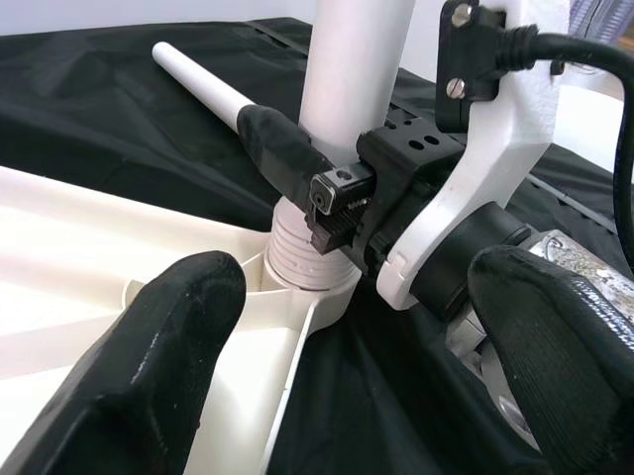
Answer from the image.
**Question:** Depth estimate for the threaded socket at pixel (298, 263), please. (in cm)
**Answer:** Maybe 19.3 cm.

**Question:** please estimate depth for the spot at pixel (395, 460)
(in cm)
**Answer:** Close to 18.0 cm.

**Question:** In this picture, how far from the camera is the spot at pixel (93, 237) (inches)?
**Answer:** Roughly 9.0 in from the viewpoint.

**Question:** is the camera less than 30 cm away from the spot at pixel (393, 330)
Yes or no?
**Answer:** yes

